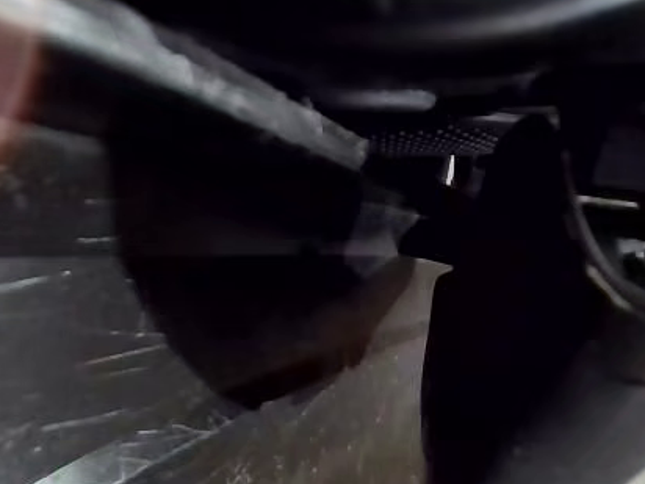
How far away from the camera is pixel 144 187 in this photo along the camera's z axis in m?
0.07

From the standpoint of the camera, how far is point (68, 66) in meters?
0.06

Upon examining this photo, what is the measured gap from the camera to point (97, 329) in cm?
6.9

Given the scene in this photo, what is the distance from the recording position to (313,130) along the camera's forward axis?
73 millimetres

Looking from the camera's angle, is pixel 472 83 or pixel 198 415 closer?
pixel 472 83

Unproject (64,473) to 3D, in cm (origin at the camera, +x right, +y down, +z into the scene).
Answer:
(-3.4, 3.1, 6.8)

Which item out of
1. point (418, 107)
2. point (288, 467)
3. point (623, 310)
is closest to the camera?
point (623, 310)

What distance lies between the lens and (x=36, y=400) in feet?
0.22

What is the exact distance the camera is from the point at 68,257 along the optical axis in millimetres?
66

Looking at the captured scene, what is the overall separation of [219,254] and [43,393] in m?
0.03

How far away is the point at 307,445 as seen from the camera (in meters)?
0.10

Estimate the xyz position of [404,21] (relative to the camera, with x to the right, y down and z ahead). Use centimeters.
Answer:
(0.9, -2.5, 5.3)

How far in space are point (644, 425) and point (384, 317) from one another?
0.193 ft

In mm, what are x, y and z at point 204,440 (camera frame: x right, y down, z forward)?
(-19, 33, 81)

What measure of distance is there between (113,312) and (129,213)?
1.4 centimetres

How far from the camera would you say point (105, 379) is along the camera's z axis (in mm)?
71

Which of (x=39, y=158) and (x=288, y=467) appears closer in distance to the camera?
(x=39, y=158)

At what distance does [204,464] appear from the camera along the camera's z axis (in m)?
0.08

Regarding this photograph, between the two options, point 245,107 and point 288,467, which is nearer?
point 245,107

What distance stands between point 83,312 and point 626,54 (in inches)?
2.94

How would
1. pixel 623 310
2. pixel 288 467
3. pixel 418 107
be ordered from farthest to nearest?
pixel 288 467 > pixel 418 107 > pixel 623 310

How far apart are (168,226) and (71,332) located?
0.02 m
